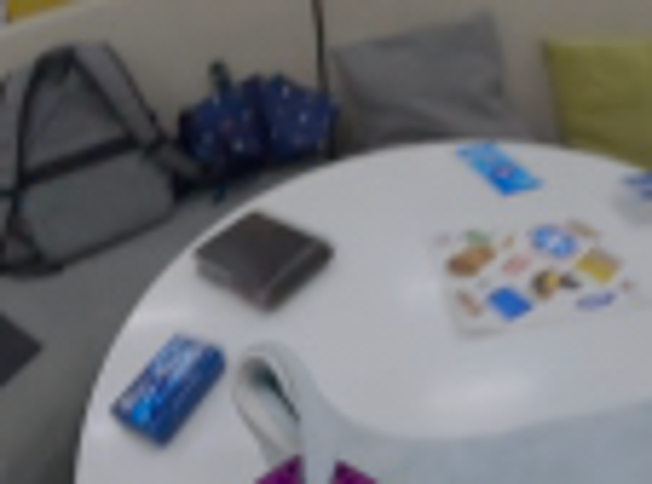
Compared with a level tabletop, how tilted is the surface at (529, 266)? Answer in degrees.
1
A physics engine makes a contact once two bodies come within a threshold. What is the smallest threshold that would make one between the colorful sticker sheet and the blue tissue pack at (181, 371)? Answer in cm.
20.6
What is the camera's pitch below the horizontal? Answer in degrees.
36
